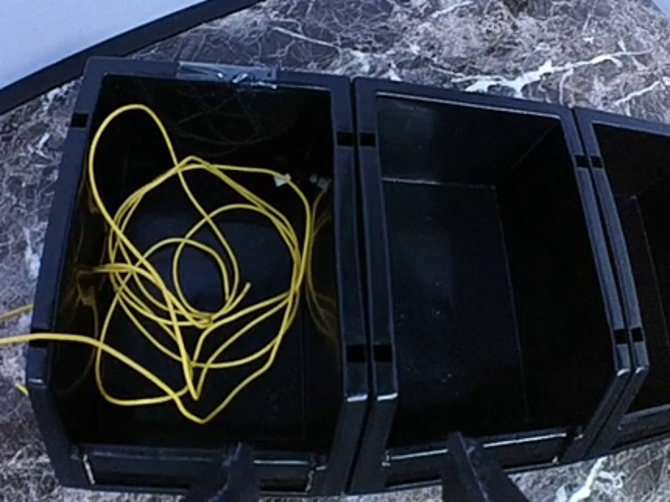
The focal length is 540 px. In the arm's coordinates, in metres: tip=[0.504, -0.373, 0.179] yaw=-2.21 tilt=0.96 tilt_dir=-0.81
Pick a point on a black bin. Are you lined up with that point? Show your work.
Black bin: pixel (502, 334)
Where the gripper would land if it went straight down: (283, 465)
Error right in the picture ≈ 0.125 m
Error up in the picture ≈ 0.068 m
Picture right, in the arm's axes = (cos(yaw), sin(yaw)) = (cos(-2.21), sin(-2.21)) = (-0.597, -0.803)
Picture up, in the arm's axes = (-sin(yaw), cos(yaw)) = (0.803, -0.597)
Move = error right × picture right + error up × picture up = 0.125 × (-0.597, -0.803) + 0.068 × (0.803, -0.597) = (-0.020, -0.141) m
New position = tip + move = (0.504, -0.373) + (-0.020, -0.141) = (0.484, -0.514) m
Length of the move = √((-0.020)² + (-0.141)²) = 0.142 m
Lined up (within 0.02 m)? 0.142 ≥ 0.02, so no
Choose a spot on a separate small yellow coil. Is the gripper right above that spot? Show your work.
Separate small yellow coil: pixel (159, 311)
Where the gripper would land if it went straight down: (283, 465)
Error right in the picture ≈ -0.057 m
Error up in the picture ≈ 0.071 m
Picture right, in the arm's axes = (cos(yaw), sin(yaw)) = (cos(-2.21), sin(-2.21)) = (-0.597, -0.803)
Picture up, in the arm's axes = (-sin(yaw), cos(yaw)) = (0.803, -0.597)
Move = error right × picture right + error up × picture up = -0.057 × (-0.597, -0.803) + 0.071 × (0.803, -0.597) = (0.091, 0.003) m
New position = tip + move = (0.504, -0.373) + (0.091, 0.003) = (0.595, -0.370) m
Length of the move = √(0.091² + 0.003²) = 0.091 m
Lined up (within 0.02 m)? 0.091 ≥ 0.02, so no
